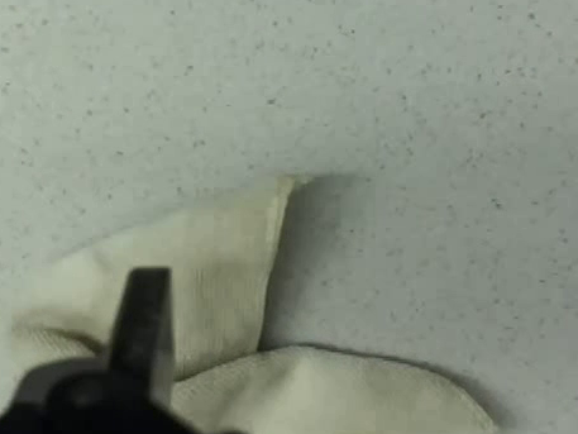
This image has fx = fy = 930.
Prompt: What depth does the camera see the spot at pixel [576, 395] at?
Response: 41.1 cm

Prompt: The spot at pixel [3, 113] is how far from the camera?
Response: 36.9 cm

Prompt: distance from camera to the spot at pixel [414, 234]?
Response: 38.5 cm

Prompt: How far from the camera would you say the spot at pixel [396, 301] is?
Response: 39.7 cm

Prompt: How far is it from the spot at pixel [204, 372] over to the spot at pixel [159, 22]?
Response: 13.9 cm

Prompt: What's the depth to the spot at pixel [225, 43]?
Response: 35.7 cm

